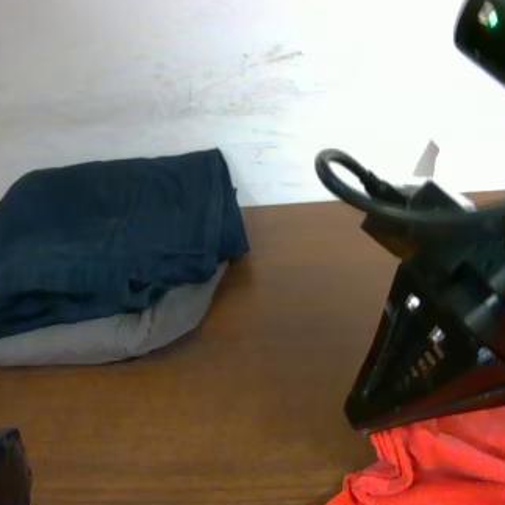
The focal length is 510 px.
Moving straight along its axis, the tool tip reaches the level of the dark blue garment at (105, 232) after 367 millimetres.
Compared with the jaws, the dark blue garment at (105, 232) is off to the left.
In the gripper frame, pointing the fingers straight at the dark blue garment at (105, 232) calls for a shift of 161 millimetres left and 100 millimetres down.
